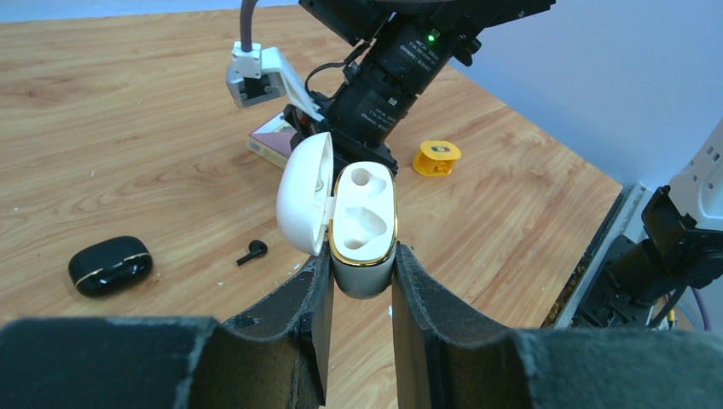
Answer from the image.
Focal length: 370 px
1. How far from the camera would you say the point at (x=203, y=22) is, in inches? Digits only.
23.6
2. How far from the camera would you say the point at (x=94, y=61) is, in inches? Digits only.
18.2
3. How far from the camera would you say the point at (x=635, y=260) is, in inches? Digits only.
17.3
